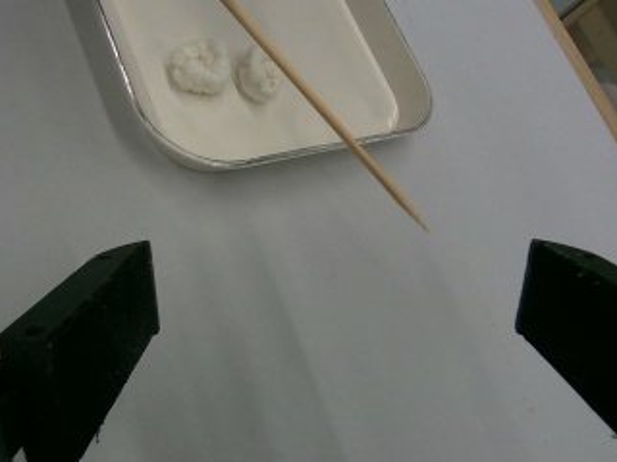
how wide the small white puffed ball at pixel [201, 62] is, in cm?
=> 2.2
What distance separates the shallow white tray at pixel [220, 131] from the small white puffed ball at pixel [201, 62], in cm?
=> 2.8
Depth estimate for the small white puffed ball at pixel [201, 62], please. In cm, please.
=> 16.5
What's the camera depth reading for the shallow white tray, in cm?
=> 16.9
